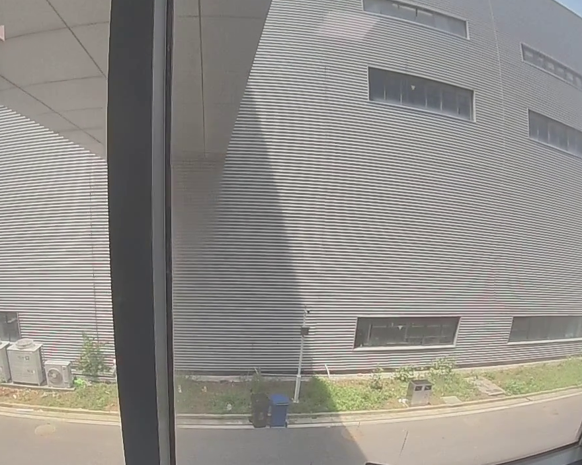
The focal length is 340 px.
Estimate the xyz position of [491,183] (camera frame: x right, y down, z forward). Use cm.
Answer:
(43.7, -11.7, 73.5)

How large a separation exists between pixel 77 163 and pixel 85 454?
0.645m

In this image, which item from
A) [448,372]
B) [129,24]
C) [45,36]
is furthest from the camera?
[448,372]

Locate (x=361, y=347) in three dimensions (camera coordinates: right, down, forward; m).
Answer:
(0.151, 0.229, 0.688)

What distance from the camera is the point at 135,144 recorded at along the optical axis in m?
0.436

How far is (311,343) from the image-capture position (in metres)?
0.664

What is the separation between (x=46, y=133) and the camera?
0.534 meters

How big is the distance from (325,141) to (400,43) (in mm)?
268

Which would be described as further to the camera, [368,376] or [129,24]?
[368,376]

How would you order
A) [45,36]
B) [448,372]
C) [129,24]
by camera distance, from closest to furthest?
1. [129,24]
2. [45,36]
3. [448,372]

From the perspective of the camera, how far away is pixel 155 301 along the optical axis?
463 millimetres

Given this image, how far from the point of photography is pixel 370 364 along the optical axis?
697mm

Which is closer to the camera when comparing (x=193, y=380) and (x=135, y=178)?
(x=135, y=178)

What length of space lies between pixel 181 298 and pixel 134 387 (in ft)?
0.640

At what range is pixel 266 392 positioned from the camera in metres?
0.649

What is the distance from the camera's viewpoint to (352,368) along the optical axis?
688 millimetres

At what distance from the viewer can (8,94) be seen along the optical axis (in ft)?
1.669

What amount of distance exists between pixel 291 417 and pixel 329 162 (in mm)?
517

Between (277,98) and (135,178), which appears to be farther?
(277,98)

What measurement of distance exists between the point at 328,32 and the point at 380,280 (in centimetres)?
48.0

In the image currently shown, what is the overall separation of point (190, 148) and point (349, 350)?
1.624 ft

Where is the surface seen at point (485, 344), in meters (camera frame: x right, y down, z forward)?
(0.470, 0.239, 0.762)

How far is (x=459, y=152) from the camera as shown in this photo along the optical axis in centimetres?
71.2
